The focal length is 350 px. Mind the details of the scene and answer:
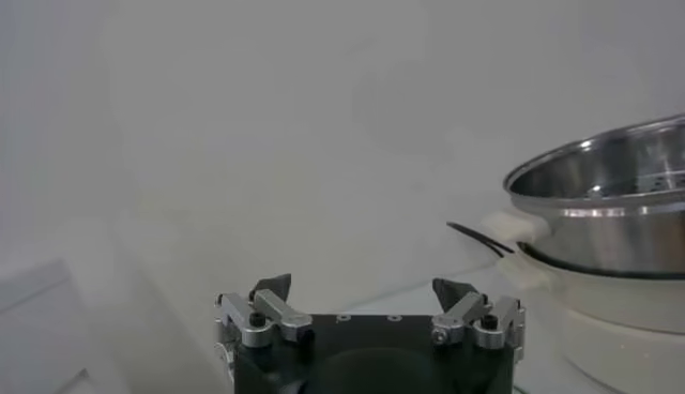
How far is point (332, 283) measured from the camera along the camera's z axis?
28.50 inches

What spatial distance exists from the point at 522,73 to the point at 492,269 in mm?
373

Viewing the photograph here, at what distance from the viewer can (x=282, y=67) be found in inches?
25.90

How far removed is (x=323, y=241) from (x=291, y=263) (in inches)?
3.21

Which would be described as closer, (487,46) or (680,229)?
(680,229)

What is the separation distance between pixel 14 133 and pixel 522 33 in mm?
989

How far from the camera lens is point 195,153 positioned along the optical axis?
688mm

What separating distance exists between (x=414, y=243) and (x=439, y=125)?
232 mm

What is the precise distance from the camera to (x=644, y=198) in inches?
10.53

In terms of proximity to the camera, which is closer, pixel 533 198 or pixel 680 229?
pixel 680 229

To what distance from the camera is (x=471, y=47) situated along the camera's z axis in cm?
63.5

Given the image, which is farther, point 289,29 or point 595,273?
point 289,29

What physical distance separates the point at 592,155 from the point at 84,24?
2.938ft

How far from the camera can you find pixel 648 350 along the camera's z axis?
0.989 ft

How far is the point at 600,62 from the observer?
0.628m

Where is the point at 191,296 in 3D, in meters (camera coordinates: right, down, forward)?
(-0.318, 0.195, 0.738)

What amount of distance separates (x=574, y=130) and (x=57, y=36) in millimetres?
987

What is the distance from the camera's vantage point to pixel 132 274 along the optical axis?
0.733m

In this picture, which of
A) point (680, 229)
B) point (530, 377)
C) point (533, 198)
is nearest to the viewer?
point (680, 229)

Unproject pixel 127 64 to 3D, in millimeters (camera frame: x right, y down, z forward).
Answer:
(-409, -263, 667)

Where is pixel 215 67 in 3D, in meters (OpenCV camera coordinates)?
(-0.239, -0.254, 0.663)

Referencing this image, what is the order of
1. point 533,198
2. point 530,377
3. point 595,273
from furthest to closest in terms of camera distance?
point 530,377 → point 533,198 → point 595,273

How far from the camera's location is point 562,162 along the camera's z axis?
49.3 centimetres
